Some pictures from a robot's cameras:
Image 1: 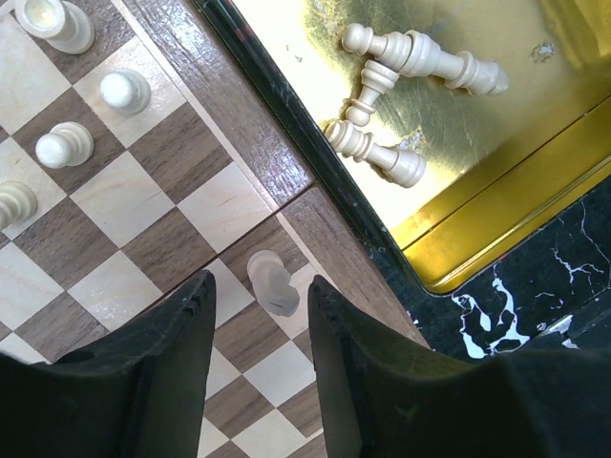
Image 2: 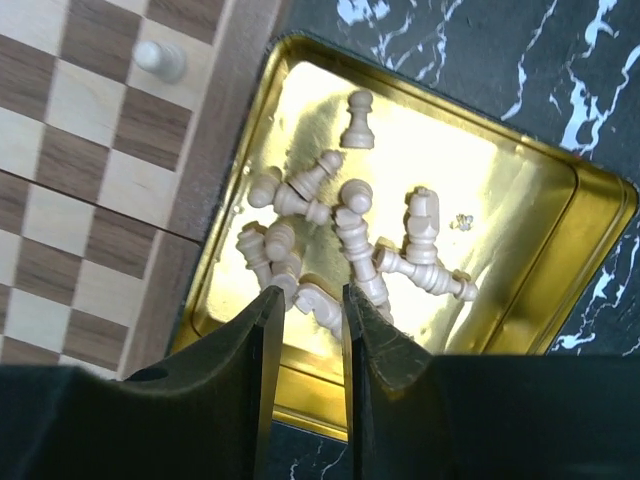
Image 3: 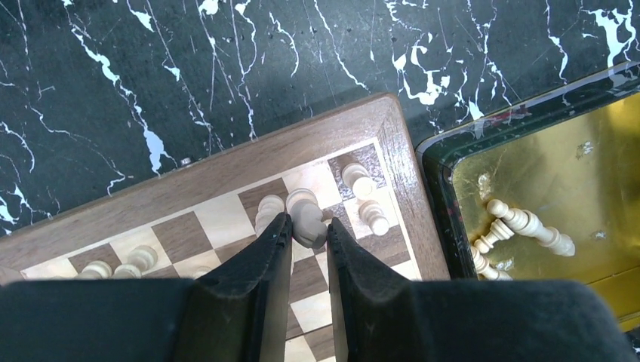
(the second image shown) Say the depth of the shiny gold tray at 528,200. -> ~22.9 cm
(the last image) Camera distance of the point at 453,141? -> ~20.3 cm
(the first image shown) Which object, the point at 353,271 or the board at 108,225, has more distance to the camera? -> The point at 353,271
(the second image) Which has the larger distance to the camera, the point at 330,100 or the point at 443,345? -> The point at 443,345
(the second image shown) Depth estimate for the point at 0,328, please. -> ~23.2 cm
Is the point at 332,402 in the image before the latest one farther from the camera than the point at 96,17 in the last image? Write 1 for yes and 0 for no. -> 1
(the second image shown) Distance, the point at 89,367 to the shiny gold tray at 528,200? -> ~25.4 cm
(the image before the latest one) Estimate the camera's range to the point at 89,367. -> ~23.8 cm
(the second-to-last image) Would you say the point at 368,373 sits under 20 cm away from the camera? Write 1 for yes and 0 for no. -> 1
